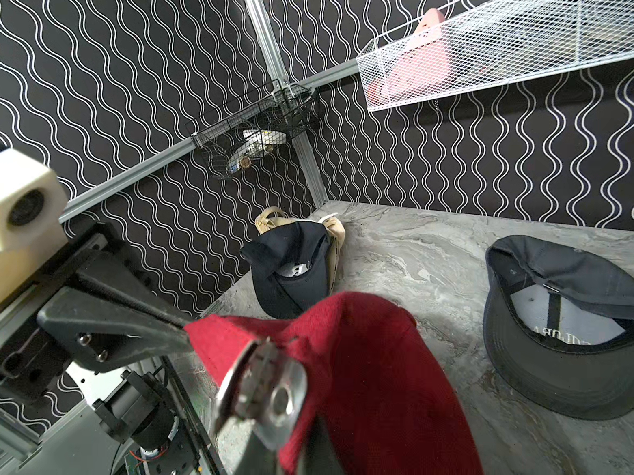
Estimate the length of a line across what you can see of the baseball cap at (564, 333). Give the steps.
Real size: about 23.2 cm
Edge pixels: (541, 405), (591, 253)
Size in the image = sqrt((591 - 541)^2 + (405 - 253)^2) = 160 px
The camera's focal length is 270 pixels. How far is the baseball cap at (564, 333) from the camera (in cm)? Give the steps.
Depth = focal length * real size / size in the image = 270 * 23.2 / 160 = 39.1 cm
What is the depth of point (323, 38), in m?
0.732
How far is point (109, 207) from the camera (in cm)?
66.0
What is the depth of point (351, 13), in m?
0.643
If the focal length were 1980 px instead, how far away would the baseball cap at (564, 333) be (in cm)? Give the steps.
Depth = focal length * real size / size in the image = 1980 * 23.2 / 160 = 287.1 cm
